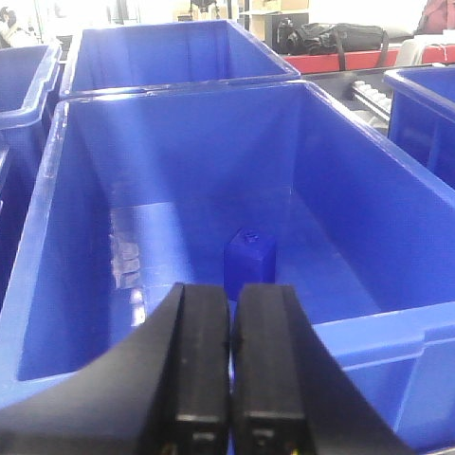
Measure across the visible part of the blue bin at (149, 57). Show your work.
Real size ≈ 34.6 cm
Opposite edges: (67, 64), (268, 48)
Size in pixels = sqrt((268 - 67)^2 + (64 - 48)^2) = 202 px
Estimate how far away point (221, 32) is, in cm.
107.5
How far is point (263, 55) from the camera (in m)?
0.818
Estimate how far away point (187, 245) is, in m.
0.620
